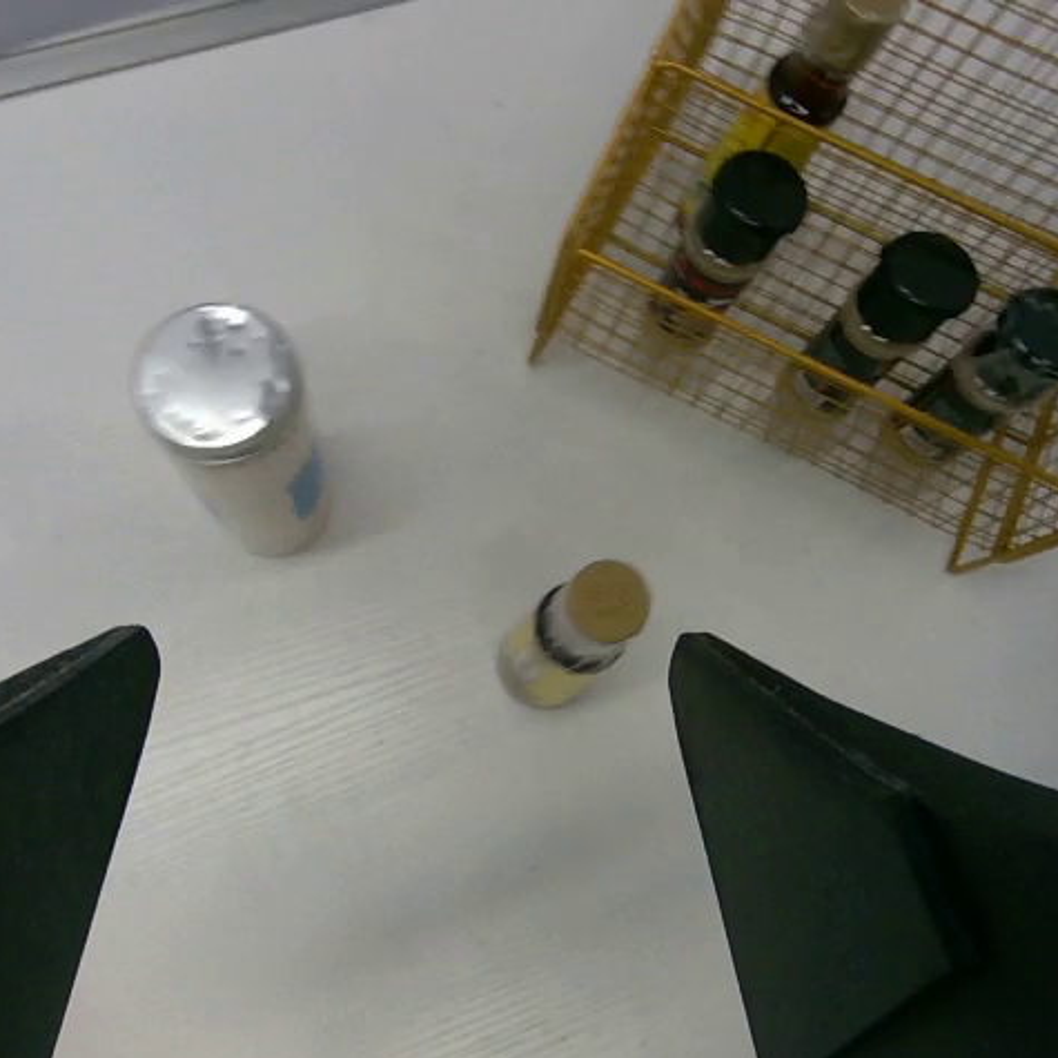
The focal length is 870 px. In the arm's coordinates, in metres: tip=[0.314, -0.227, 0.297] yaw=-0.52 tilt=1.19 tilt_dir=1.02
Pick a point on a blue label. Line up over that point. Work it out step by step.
Blue label: at (304, 488)
Spot straight below the gripper: (387, 763)
Error right in the picture ~ -0.040 m
Error up in the picture ~ 0.111 m
Picture right, in the arm's axes = (cos(yaw), sin(yaw)) = (cos(-0.52), sin(-0.52)) = (0.868, -0.497)
Picture up, in the arm's axes = (-sin(yaw), cos(yaw)) = (0.497, 0.868)
Move = error right * picture right + error up * picture up = -0.040 * (0.868, -0.497) + 0.111 * (0.497, 0.868) = (0.020, 0.116) m
Goal = tip + move = (0.314, -0.227) + (0.020, 0.116) = (0.334, -0.111) m
Distance to move = sqrt(0.020**2 + 0.116**2) = 0.118 m
Lined up before the move (within 0.02 m)? 0.118 >= 0.02, so no
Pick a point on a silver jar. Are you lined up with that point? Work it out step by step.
Silver jar: at (219, 388)
Spot straight below the gripper: (387, 763)
Error right in the picture ~ -0.064 m
Error up in the picture ~ 0.119 m
Picture right, in the arm's axes = (cos(yaw), sin(yaw)) = (cos(-0.52), sin(-0.52)) = (0.868, -0.497)
Picture up, in the arm's axes = (-sin(yaw), cos(yaw)) = (0.497, 0.868)
Move = error right * picture right + error up * picture up = -0.064 * (0.868, -0.497) + 0.119 * (0.497, 0.868) = (0.004, 0.135) m
Goal = tip + move = (0.314, -0.227) + (0.004, 0.135) = (0.318, -0.092) m
Distance to move = sqrt(0.004**2 + 0.135**2) = 0.135 m
Lined up (within 0.02 m)? 0.135 >= 0.02, so no
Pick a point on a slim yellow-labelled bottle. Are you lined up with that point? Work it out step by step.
Slim yellow-labelled bottle: at (580, 624)
Spot straight below the gripper: (387, 763)
Error right in the picture ~ 0.061 m
Error up in the picture ~ 0.035 m
Picture right, in the arm's axes = (cos(yaw), sin(yaw)) = (cos(-0.52), sin(-0.52)) = (0.868, -0.497)
Picture up, in the arm's axes = (-sin(yaw), cos(yaw)) = (0.497, 0.868)
Move = error right * picture right + error up * picture up = 0.061 * (0.868, -0.497) + 0.035 * (0.497, 0.868) = (0.070, 0.000) m
Goal = tip + move = (0.314, -0.227) + (0.070, 0.000) = (0.384, -0.227) m
Distance to move = sqrt(0.070**2 + 0.000**2) = 0.070 m
Lined up (within 0.02 m)? 0.070 >= 0.02, so no
